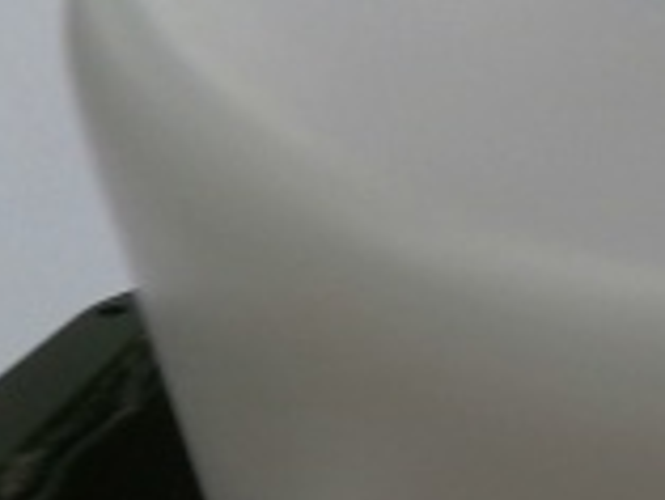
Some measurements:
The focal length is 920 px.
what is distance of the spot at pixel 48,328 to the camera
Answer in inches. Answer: Roughly 8.3 inches.
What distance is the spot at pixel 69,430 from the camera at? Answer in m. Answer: 0.076 metres from the camera.
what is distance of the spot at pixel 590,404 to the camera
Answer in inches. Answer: About 1.8 inches.
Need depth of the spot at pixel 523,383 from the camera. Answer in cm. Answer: Around 4.7 centimetres.
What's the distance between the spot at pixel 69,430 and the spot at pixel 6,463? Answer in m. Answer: My estimate is 0.006 metres.
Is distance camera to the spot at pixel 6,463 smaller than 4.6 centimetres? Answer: Nope
